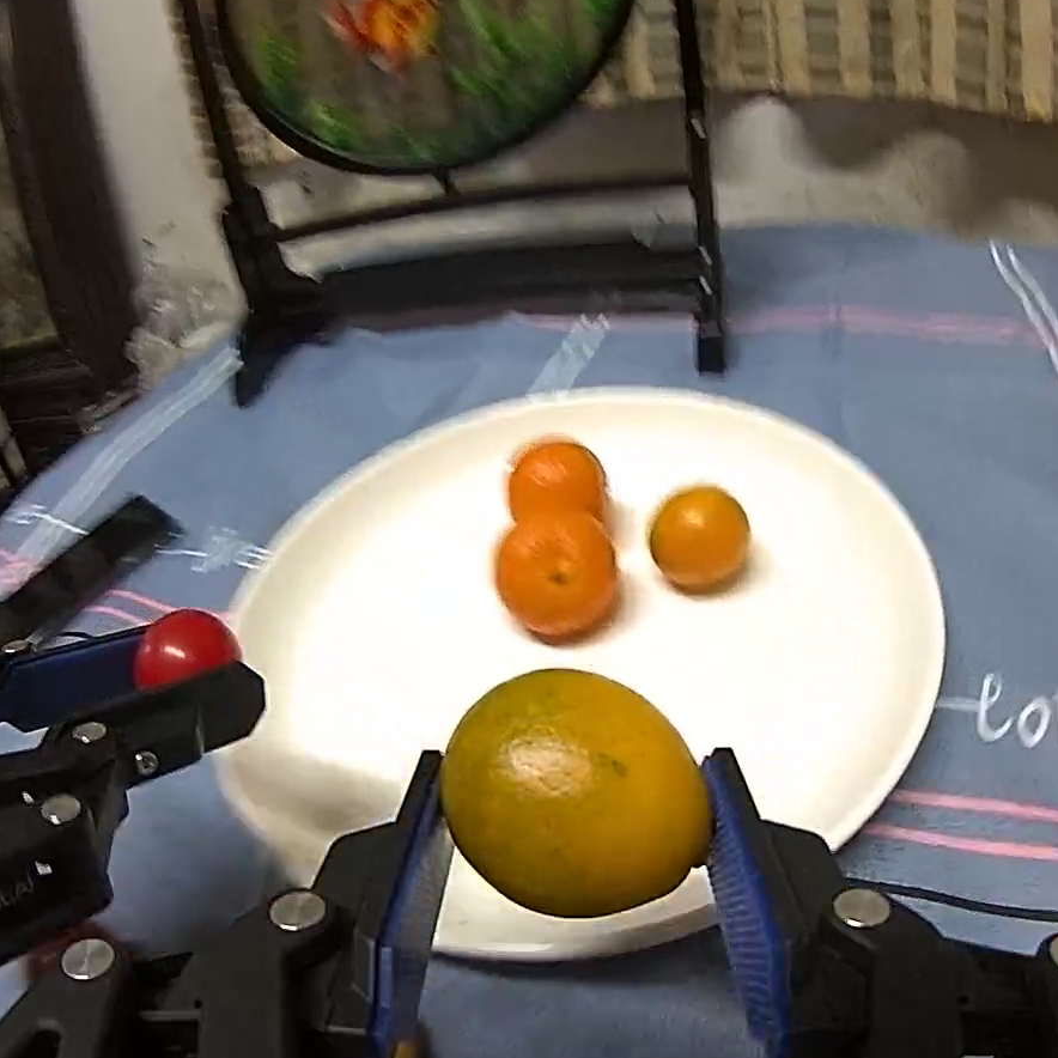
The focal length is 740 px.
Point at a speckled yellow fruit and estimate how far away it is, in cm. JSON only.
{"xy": [576, 804], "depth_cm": 9.5}
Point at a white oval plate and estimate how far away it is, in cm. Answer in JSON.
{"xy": [376, 626], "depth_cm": 28.9}
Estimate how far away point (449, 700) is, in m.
0.257
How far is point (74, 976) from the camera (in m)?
0.056
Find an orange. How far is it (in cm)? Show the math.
Location: (555, 572)
Edges: (548, 512), (564, 639)
Apparent size = sqrt((564 - 548)^2 + (639 - 512)^2) = 128 px
Physical size: about 4.4 cm
Distance = focal length * physical size / apparent size = 740 * 4.4 / 128 = 25.4 cm
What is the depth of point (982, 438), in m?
0.317
